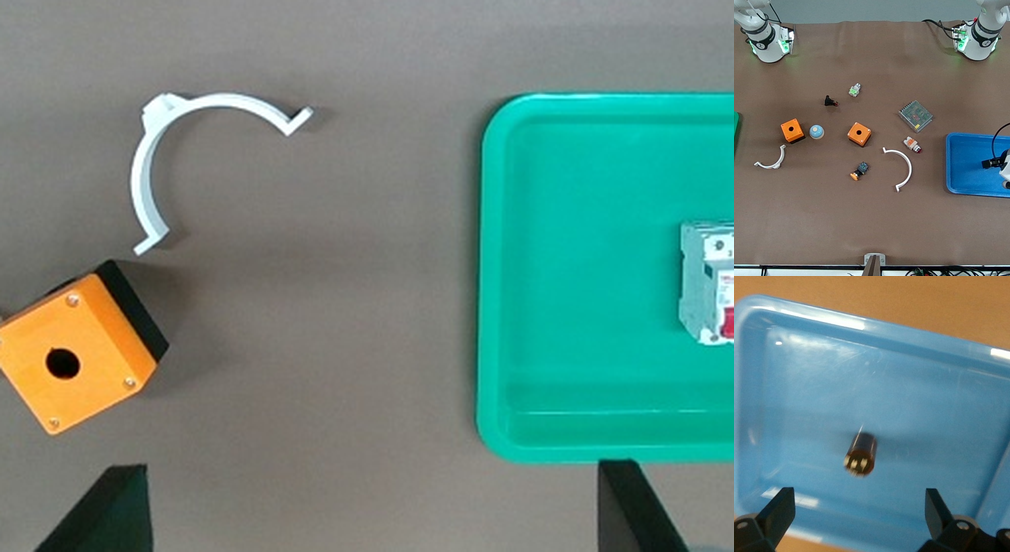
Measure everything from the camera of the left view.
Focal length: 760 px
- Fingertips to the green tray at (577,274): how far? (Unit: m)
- 0.394 meters
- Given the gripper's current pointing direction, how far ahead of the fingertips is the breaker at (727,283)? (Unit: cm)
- 30.6 centimeters
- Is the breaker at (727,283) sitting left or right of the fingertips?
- right
